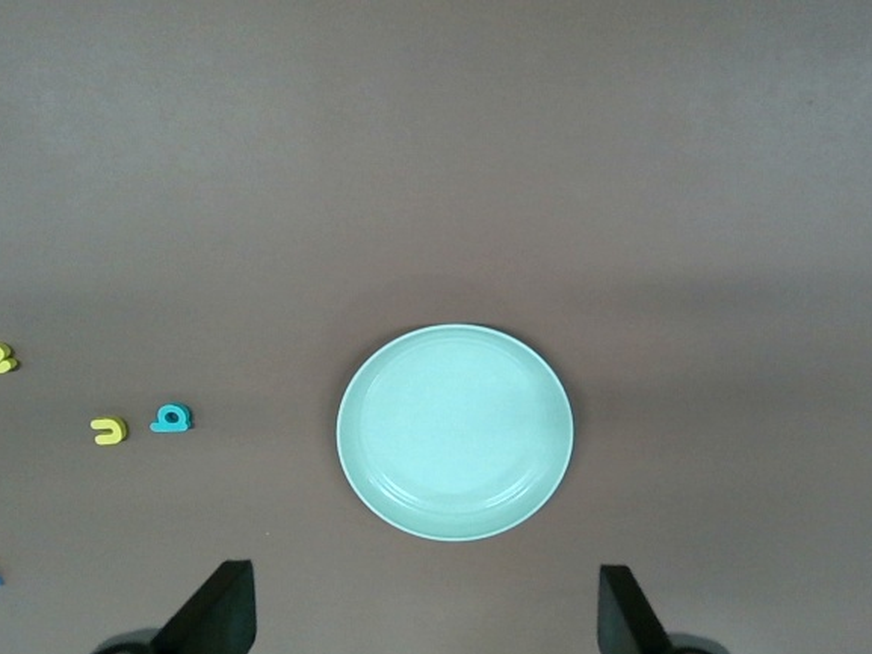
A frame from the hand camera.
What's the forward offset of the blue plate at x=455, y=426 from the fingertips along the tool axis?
I'd say 0.345 m.
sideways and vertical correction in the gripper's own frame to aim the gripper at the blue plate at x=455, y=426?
You'd move 0.001 m to the right and 0.034 m down.
